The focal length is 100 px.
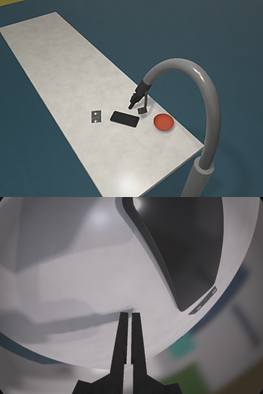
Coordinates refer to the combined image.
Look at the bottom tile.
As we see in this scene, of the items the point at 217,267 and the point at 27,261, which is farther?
the point at 217,267

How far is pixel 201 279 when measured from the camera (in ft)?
0.280

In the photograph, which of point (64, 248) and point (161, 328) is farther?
point (161, 328)

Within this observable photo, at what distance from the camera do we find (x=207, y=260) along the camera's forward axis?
0.219ft

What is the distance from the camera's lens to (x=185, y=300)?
0.104 meters

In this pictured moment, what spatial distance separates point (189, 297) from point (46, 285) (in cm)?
12.7

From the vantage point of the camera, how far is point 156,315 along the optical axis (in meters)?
0.121

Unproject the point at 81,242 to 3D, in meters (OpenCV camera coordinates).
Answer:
(-0.022, -0.023, 0.036)

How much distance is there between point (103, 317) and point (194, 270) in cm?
8.5

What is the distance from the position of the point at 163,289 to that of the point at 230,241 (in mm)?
124

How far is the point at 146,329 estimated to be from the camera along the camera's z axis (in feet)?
0.470

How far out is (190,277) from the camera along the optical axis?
0.239ft

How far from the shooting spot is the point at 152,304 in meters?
0.096

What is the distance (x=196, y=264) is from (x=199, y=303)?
14.9 centimetres

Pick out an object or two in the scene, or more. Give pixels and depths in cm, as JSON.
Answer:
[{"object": "phone", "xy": [182, 240], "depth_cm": 4.4}, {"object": "card", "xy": [203, 300], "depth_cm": 17.0}]

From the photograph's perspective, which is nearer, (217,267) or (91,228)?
(91,228)

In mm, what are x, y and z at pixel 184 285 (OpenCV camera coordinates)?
(46, -9, 78)

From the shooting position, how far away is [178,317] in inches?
6.73
